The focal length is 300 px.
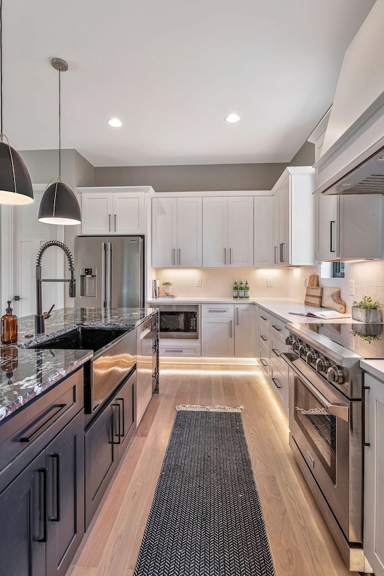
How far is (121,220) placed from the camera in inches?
161

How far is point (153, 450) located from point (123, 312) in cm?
116

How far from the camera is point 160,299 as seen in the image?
4221mm

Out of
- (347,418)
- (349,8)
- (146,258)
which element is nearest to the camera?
(347,418)

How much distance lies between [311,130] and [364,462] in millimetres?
3350

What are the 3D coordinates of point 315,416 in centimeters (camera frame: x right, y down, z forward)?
(66, 68, 164)

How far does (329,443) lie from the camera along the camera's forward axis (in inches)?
57.4

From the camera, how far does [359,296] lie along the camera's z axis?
8.15 feet

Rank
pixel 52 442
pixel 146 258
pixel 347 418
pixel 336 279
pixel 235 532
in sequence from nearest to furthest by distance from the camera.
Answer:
pixel 52 442 → pixel 347 418 → pixel 235 532 → pixel 336 279 → pixel 146 258

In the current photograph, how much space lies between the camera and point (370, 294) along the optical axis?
7.58ft

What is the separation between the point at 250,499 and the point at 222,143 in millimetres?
3659

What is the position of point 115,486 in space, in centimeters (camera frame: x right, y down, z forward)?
(-45, 117, 182)

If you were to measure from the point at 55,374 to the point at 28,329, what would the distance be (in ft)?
2.97

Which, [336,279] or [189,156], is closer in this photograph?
[336,279]

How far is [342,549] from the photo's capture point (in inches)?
53.0

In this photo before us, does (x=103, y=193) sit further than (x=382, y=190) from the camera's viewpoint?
Yes

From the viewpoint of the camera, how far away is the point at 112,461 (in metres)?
1.74

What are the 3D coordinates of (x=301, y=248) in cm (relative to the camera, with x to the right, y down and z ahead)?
(117, -43, 329)

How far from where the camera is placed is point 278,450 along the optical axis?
2.20m

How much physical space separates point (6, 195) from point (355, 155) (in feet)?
6.28

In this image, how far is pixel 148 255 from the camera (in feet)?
13.6

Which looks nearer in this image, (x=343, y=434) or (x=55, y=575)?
(x=55, y=575)

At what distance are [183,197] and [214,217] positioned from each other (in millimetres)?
526
